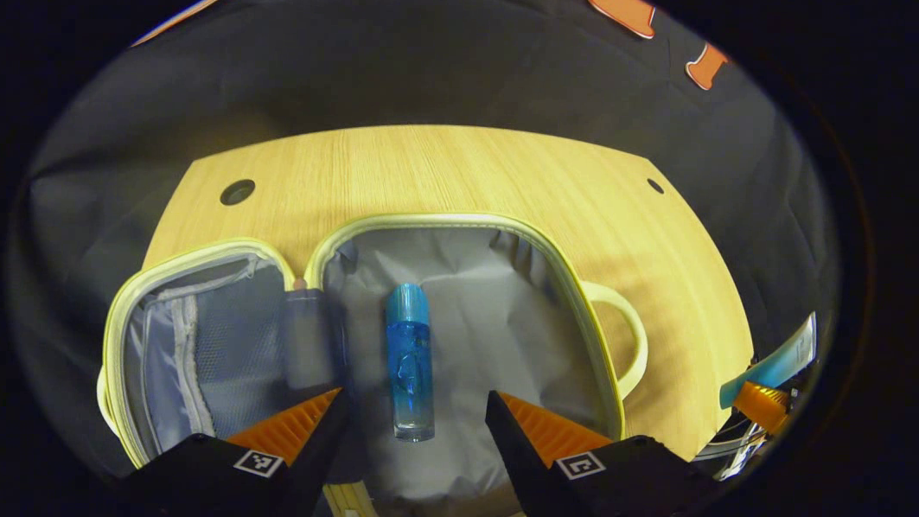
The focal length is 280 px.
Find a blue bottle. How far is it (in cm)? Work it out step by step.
Position in the image: (407, 303)
Edge pixels: (388, 363), (431, 361)
Apparent span = sqrt((431 - 388)^2 + (363 - 361)^2) = 43 px
Real span: about 3.6 cm
Distance from the camera = focal length * real span / apparent span = 280 * 3.6 / 43 = 23.4 cm
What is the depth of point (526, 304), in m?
0.27
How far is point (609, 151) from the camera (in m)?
0.56
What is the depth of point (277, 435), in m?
0.09
